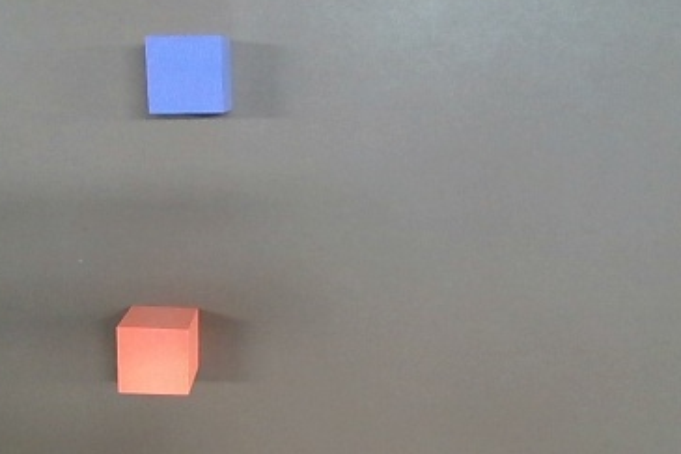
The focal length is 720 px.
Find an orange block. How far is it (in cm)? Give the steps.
Pixel: (157, 337)
Opposite edges: (157, 307), (157, 393)
Apparent size = 393 - 307 = 86 px
Physical size ~ 7.7 cm
Distance from the camera = focal length * physical size / apparent size = 720 * 7.7 / 86 = 64.5 cm
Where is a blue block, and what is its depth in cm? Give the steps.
Pixel: (185, 66)
Opposite edges: (148, 75), (230, 75)
Apparent size = 230 - 148 = 82 px
Physical size ~ 6.4 cm
Distance from the camera = focal length * physical size / apparent size = 720 * 6.4 / 82 = 56.2 cm
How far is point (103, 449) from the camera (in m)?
0.702
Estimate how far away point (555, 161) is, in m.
0.633
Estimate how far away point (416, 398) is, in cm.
68.3
